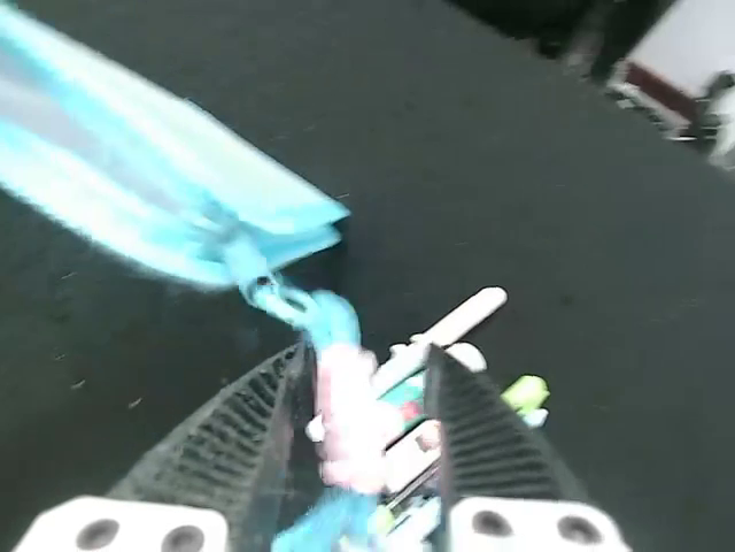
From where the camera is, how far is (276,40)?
360mm

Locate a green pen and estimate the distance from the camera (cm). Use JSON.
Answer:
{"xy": [524, 395], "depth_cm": 28.9}

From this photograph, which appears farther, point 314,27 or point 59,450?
point 314,27

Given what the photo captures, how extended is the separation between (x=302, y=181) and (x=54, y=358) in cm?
16.3

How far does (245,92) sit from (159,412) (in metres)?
0.203

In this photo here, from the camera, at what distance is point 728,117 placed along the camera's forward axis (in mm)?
1203

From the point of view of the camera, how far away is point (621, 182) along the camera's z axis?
37.5 centimetres

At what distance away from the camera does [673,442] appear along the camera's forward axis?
305mm

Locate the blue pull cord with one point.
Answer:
(331, 324)

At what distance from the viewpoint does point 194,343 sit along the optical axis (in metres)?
0.269

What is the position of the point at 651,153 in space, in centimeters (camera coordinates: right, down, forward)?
(21.9, -8.9, 39.3)

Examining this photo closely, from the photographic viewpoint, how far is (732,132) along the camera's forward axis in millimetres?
1188

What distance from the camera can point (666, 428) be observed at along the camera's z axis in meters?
0.307

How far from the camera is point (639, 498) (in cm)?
28.8

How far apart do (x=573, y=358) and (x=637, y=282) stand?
77 millimetres

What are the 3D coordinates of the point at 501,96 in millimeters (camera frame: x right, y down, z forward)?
(104, -129, 383)

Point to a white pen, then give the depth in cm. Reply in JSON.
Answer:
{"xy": [459, 320], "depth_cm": 30.4}

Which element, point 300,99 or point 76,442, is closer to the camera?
point 76,442

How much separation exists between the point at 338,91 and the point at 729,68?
4.750ft

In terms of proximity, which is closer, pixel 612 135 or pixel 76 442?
pixel 76 442
